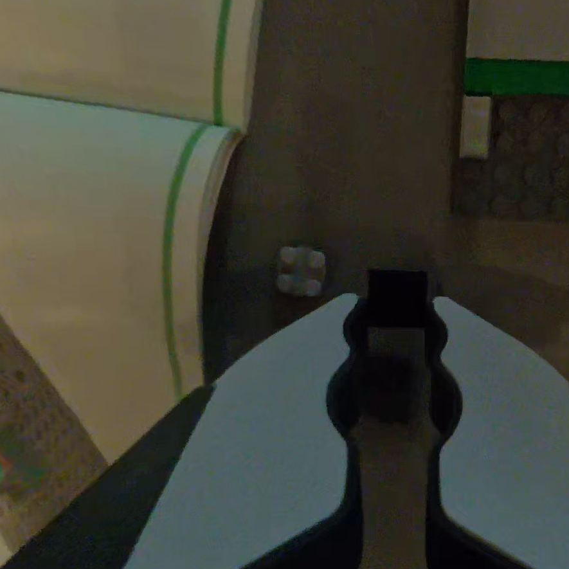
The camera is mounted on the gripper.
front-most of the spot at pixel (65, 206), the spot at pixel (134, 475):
the spot at pixel (134, 475)
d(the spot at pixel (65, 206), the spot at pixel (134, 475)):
80 mm
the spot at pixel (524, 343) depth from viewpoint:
139 mm
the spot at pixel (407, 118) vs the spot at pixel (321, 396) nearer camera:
the spot at pixel (321, 396)
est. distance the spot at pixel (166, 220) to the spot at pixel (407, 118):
69 mm
